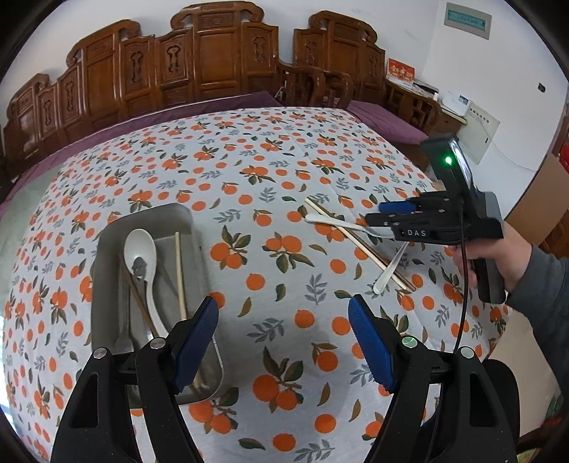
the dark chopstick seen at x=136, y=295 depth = 0.205 meters
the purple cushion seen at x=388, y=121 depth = 0.939 meters
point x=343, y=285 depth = 0.247 meters
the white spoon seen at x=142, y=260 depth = 0.226 meters
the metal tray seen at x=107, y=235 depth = 0.200 meters
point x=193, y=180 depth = 0.341 meters
